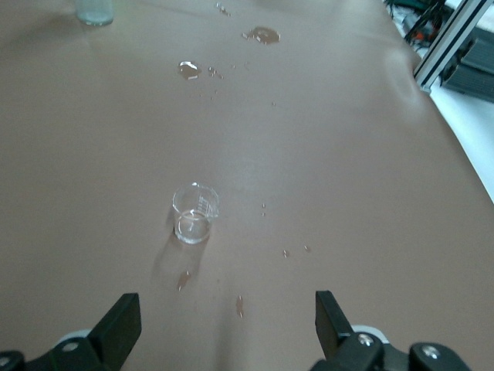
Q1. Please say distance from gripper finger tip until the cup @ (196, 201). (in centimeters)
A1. ~23.8 cm

